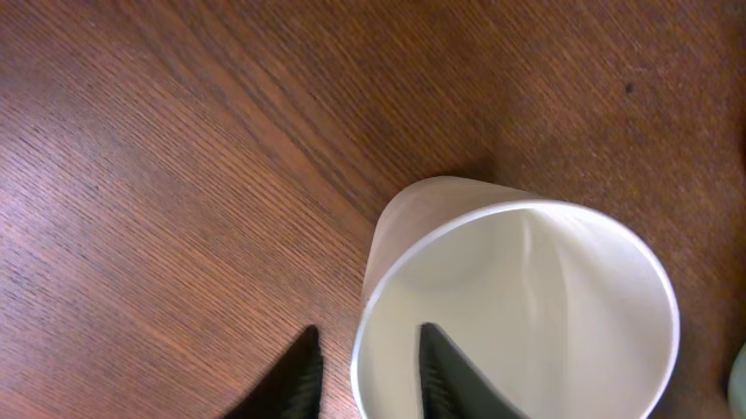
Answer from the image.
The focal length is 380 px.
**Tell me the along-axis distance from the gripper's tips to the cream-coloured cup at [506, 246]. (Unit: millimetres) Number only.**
65

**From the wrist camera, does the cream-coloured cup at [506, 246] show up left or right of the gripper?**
right

